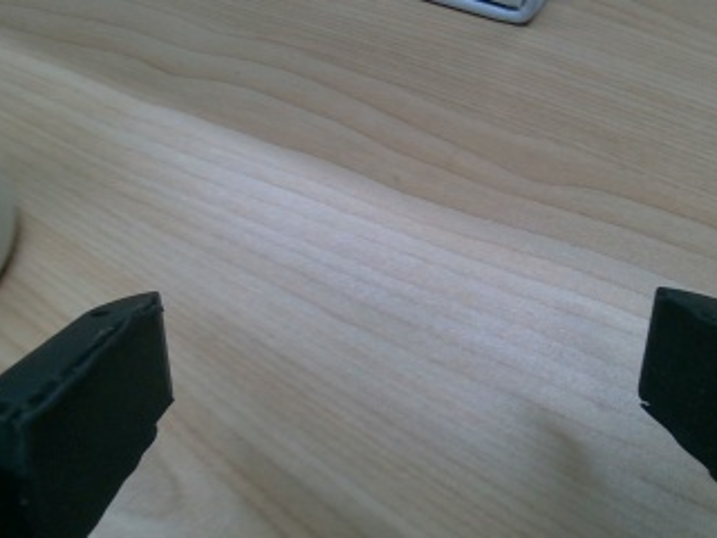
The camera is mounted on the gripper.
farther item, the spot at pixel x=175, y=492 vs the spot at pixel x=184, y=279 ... the spot at pixel x=184, y=279
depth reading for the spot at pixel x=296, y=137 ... 16.0 centimetres
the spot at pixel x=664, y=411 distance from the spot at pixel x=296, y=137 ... 12.7 centimetres
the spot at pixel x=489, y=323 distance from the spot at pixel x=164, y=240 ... 9.5 centimetres
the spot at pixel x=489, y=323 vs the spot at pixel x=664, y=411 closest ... the spot at pixel x=664, y=411
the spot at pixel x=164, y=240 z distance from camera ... 14.2 centimetres
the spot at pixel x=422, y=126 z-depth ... 16.1 centimetres
